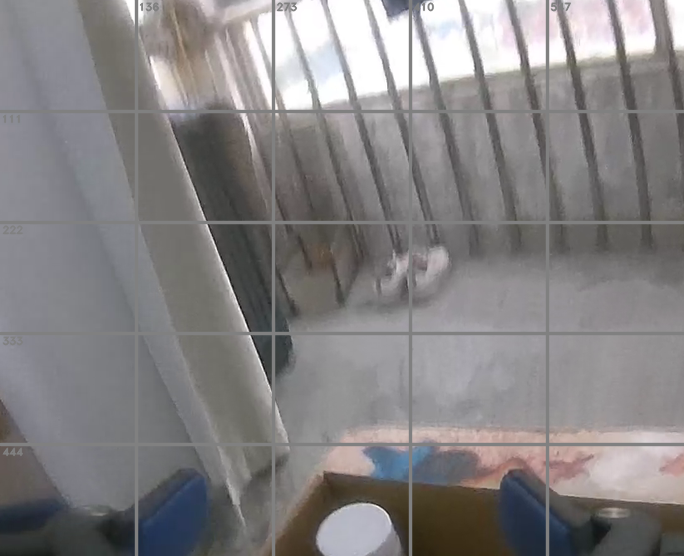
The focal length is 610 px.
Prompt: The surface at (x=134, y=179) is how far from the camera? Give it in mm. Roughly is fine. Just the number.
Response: 1091

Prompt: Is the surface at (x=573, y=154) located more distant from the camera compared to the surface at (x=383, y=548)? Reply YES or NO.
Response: YES

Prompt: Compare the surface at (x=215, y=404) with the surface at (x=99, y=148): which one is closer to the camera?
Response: surface at (x=99, y=148)

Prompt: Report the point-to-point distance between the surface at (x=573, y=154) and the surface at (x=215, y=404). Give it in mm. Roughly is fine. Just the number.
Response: 1355

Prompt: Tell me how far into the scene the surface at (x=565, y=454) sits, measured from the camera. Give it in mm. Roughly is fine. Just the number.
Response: 559

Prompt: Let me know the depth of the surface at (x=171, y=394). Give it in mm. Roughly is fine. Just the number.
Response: 1329

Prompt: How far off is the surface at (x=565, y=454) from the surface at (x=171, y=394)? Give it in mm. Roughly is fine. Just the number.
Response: 978

